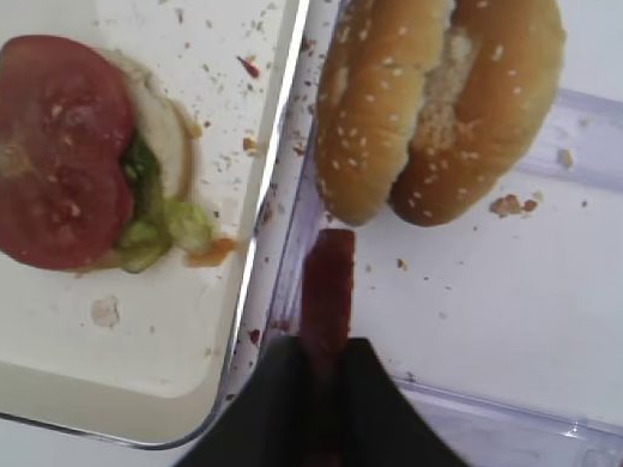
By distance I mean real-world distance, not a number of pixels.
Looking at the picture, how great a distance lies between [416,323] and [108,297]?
0.434 feet

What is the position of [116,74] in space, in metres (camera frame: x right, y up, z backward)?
(-0.070, 0.057, -0.212)

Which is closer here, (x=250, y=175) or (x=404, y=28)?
(x=404, y=28)

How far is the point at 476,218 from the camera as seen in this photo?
0.242m

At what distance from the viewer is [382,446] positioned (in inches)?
3.09

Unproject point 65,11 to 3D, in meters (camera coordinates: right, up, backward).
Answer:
(-0.097, 0.088, -0.232)

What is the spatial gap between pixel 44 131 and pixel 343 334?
0.155 m

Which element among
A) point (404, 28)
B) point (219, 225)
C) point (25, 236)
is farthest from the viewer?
point (219, 225)

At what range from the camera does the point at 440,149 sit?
0.538ft

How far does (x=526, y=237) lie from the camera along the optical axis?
242 mm

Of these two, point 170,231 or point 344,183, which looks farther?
point 170,231

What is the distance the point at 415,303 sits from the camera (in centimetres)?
25.0

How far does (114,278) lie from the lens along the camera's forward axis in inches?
9.90

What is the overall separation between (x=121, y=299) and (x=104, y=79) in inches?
3.70

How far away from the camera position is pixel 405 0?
5.93 inches

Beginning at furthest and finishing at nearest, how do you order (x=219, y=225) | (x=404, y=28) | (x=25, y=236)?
(x=219, y=225) → (x=25, y=236) → (x=404, y=28)

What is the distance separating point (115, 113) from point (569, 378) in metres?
0.214

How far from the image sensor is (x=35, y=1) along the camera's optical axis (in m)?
0.232

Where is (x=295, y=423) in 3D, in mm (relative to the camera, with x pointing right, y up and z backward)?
(-2, -27, -85)

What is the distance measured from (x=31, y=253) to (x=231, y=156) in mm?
85

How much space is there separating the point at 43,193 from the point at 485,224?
0.172 m

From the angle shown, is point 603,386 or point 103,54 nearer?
point 103,54

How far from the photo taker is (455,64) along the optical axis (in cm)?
16.0
